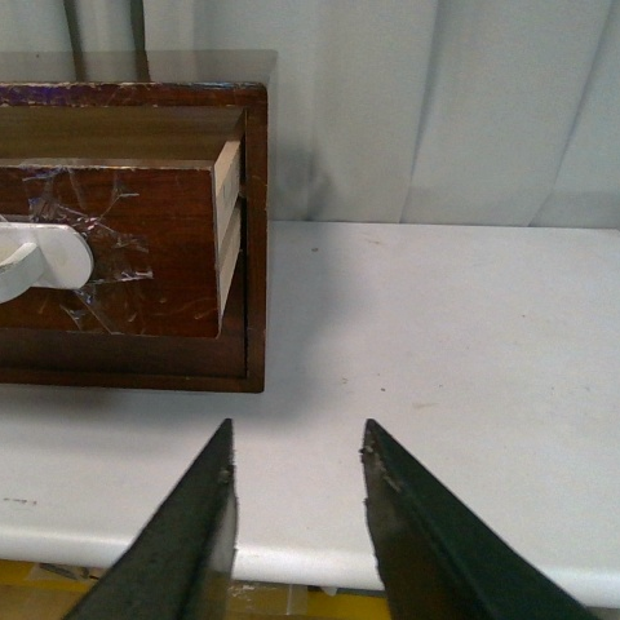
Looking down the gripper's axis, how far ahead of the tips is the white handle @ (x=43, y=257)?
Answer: approx. 12.4 cm
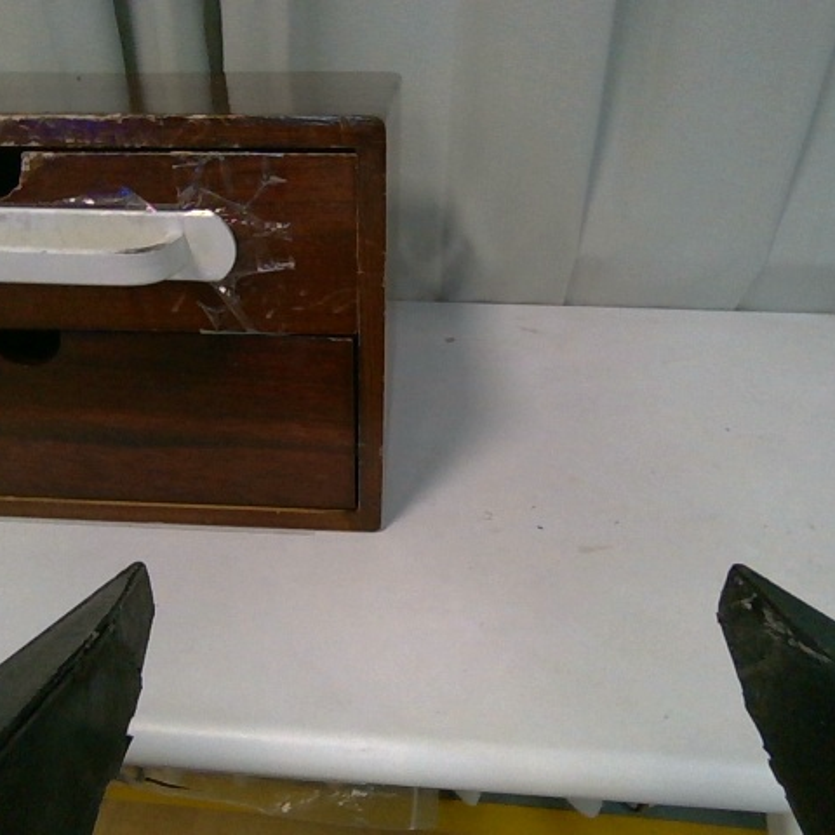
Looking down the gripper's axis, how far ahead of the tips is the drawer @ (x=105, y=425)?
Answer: approx. 23.5 cm
